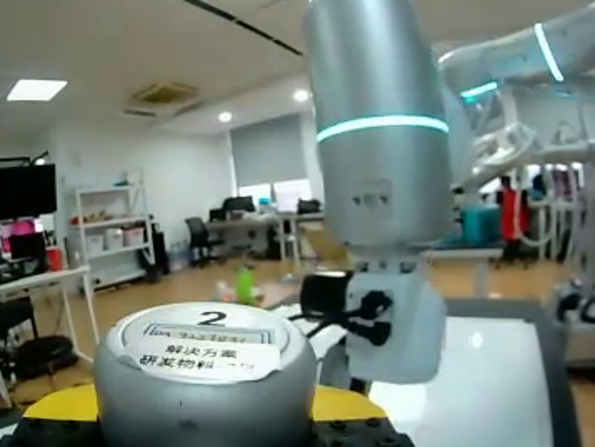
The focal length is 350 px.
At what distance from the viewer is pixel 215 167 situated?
20.712ft

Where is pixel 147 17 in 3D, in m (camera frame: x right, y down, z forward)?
(-1.120, -1.721, 2.349)

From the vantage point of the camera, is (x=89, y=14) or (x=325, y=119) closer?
(x=325, y=119)

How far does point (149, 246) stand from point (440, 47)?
4.829 metres

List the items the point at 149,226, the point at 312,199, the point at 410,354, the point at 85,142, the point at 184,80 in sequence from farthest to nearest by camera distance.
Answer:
the point at 312,199 → the point at 149,226 → the point at 85,142 → the point at 184,80 → the point at 410,354

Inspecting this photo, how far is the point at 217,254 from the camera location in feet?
19.941

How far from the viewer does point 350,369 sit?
0.754 feet

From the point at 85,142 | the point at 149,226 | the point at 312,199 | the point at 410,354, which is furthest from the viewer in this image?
the point at 312,199

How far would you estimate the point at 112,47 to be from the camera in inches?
104.93

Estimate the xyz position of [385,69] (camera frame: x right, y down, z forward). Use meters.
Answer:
(0.061, -0.097, 0.206)

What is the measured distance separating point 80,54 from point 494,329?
359.2cm

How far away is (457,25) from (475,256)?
111.33 inches

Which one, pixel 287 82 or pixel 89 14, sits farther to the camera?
pixel 287 82

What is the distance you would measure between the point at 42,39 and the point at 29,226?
1.666 m

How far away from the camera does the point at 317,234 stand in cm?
390.9

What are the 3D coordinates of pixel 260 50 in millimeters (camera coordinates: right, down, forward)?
(-307, -1829, 3428)

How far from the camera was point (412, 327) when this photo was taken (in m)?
0.215

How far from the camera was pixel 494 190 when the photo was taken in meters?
4.035

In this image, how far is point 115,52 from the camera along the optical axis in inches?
109.23

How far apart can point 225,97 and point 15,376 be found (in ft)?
14.038

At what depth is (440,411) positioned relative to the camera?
37.3 cm

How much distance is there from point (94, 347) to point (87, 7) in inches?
110.00

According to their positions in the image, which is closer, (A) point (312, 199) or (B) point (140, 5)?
(B) point (140, 5)
